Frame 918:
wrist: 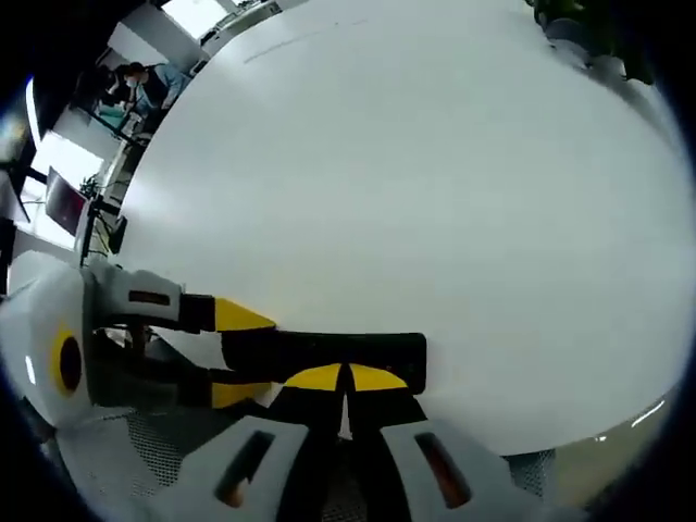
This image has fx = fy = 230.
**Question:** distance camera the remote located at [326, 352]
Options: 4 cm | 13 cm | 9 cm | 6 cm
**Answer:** 13 cm

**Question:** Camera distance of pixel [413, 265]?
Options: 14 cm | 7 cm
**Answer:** 14 cm

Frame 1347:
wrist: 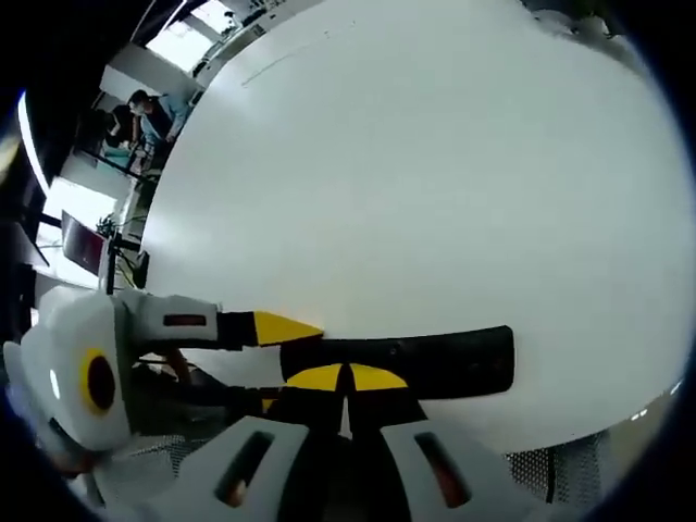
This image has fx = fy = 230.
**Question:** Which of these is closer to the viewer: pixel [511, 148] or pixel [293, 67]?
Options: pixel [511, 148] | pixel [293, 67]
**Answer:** pixel [511, 148]

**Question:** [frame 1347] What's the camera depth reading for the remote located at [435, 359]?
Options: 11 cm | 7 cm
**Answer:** 11 cm

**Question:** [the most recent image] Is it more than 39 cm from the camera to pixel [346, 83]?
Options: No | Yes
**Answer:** No

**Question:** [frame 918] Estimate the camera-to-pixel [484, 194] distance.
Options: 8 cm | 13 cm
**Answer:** 13 cm

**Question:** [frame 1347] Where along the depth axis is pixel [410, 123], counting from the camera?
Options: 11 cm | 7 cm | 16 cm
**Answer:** 16 cm

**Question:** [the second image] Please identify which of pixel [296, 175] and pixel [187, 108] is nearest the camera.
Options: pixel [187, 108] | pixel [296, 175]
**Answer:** pixel [296, 175]

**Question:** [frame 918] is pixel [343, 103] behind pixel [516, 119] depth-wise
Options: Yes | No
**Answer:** Yes

